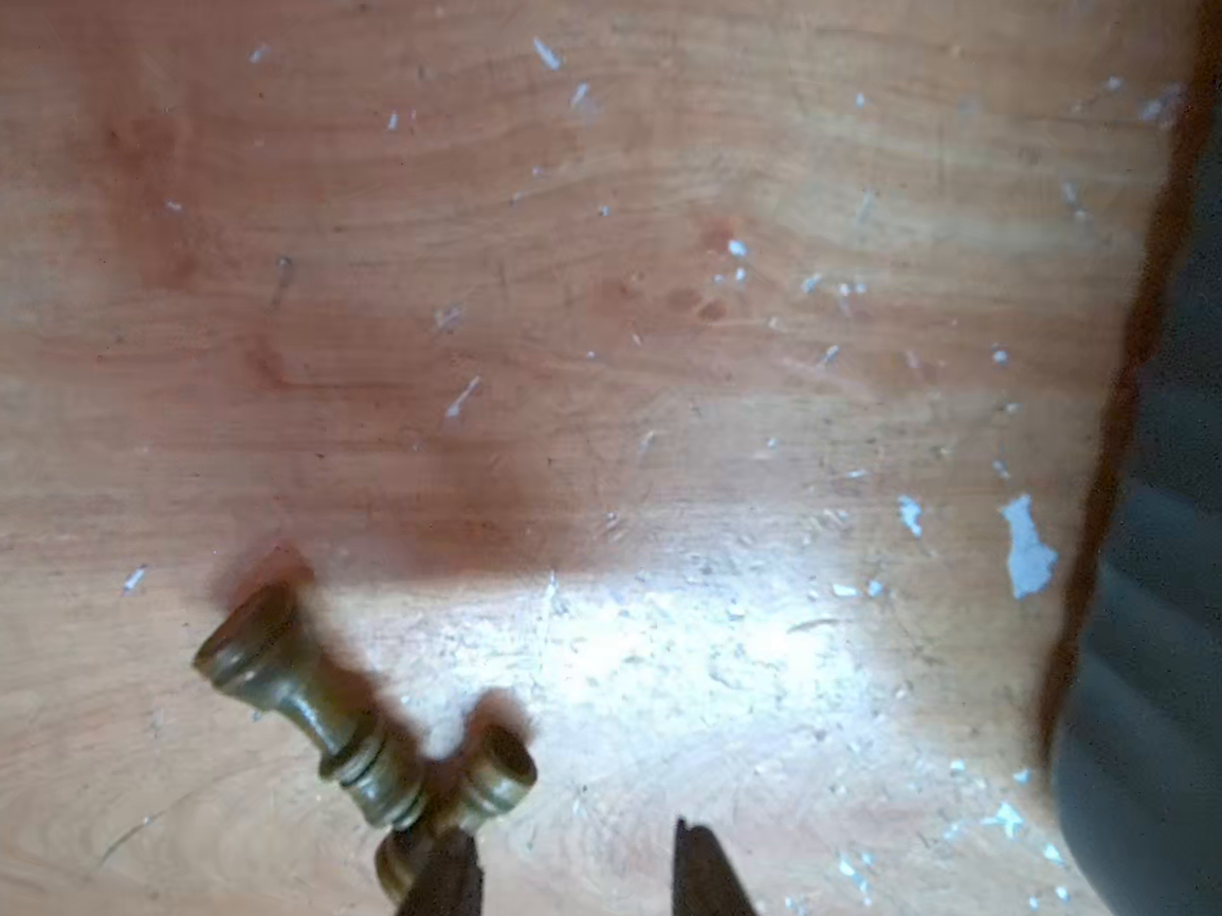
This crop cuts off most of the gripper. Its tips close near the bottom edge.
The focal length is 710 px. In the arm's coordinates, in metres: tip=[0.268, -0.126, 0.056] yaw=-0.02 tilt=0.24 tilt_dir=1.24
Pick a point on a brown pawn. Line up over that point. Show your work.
Brown pawn: pixel (266, 665)
Spot straight below the gripper: (546, 680)
Gap right in the image ≈ -0.047 m
Gap up in the image ≈ 0.012 m
Image right, in the arm's axes = (cos(yaw), sin(yaw)) = (cos(-0.02), sin(-0.02)) = (1.000, -0.020)
Image up, in the arm's axes = (-sin(yaw), cos(yaw)) = (0.020, 1.000)
Move = gap right × image right + gap up × image up = -0.047 × (1.000, -0.020) + 0.012 × (0.020, 1.000) = (-0.047, 0.013) m
New position = tip + move = (0.268, -0.126) + (-0.047, 0.013) = (0.221, -0.113) m
Length of the move = √((-0.047)² + 0.013²) = 0.049 m
Lined up to begin with (within 0.02 m)? 0.049 ≥ 0.02, so no
